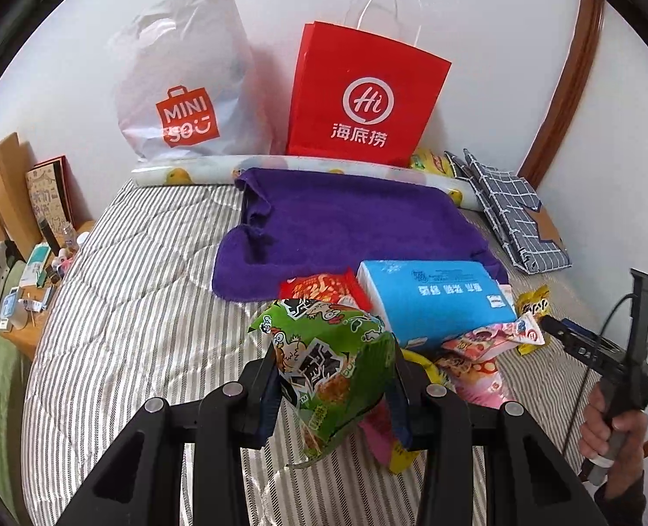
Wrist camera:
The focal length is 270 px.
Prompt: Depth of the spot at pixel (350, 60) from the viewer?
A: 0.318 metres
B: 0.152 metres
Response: A

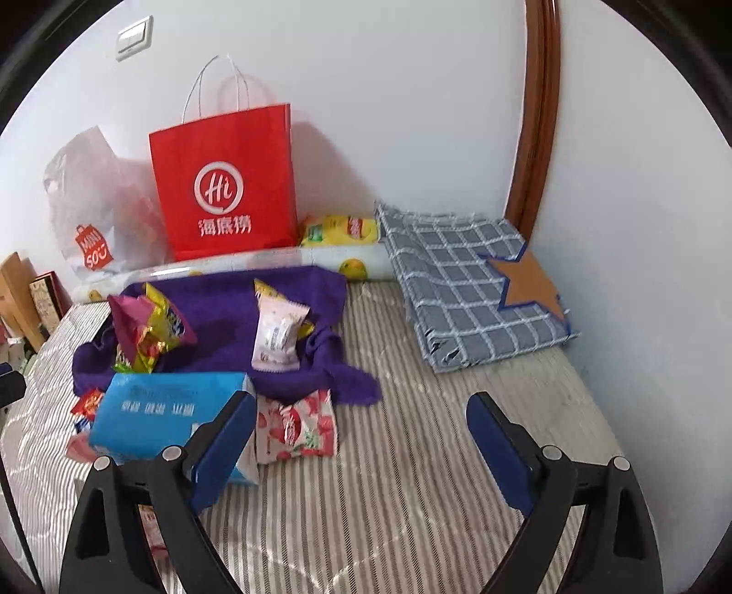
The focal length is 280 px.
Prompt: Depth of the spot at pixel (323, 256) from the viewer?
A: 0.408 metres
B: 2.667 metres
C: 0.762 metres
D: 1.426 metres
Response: A

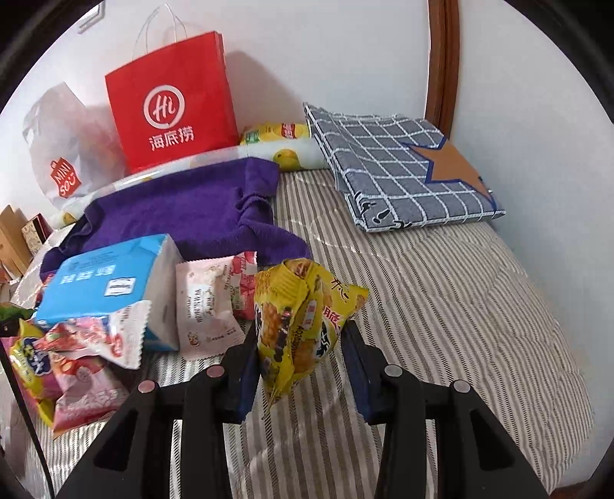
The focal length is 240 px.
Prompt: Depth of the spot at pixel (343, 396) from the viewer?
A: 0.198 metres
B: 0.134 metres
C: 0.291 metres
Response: B

